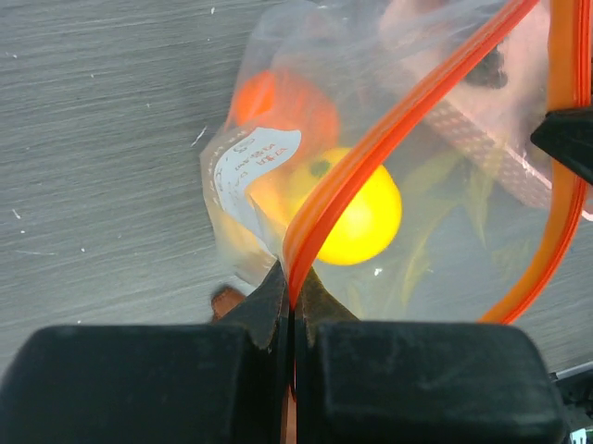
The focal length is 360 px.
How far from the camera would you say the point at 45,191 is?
1.126ft

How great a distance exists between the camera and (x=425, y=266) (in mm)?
422

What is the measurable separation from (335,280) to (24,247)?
313 mm

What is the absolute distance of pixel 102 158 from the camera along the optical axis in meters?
0.349

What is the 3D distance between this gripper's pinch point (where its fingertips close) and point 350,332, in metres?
0.115

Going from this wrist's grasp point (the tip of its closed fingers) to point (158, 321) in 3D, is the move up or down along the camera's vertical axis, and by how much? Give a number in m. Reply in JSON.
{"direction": "down", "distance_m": 0.084}

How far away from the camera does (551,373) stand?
469 millimetres

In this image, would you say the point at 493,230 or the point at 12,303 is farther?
the point at 493,230

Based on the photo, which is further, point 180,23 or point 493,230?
point 493,230

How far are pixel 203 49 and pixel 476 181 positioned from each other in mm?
333

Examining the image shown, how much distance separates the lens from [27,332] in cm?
35.3

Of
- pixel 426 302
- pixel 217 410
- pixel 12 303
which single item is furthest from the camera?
pixel 426 302

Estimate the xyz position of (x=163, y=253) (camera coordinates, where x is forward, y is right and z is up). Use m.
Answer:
(0.368, -0.136, -0.031)

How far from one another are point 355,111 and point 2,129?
33.9 cm

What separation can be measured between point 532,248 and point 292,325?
1.511ft

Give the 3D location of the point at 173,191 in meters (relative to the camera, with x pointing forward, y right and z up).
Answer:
(0.364, -0.124, 0.033)

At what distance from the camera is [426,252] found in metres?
0.420

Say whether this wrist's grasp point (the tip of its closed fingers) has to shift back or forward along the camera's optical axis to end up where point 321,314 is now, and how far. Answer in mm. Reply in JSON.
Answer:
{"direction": "back", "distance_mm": 61}

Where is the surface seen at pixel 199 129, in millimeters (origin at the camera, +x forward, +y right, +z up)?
(363, -97, 95)

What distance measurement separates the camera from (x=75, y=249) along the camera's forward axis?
1.158 ft

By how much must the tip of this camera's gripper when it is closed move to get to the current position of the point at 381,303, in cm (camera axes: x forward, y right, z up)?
(26.7, 9.9, -7.5)

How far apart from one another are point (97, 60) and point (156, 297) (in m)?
0.237

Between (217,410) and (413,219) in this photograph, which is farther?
(413,219)

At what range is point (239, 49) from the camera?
0.361 metres

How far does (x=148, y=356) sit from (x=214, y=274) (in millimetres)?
357

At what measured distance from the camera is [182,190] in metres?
0.366

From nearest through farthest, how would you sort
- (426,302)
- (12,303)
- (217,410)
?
1. (217,410)
2. (12,303)
3. (426,302)
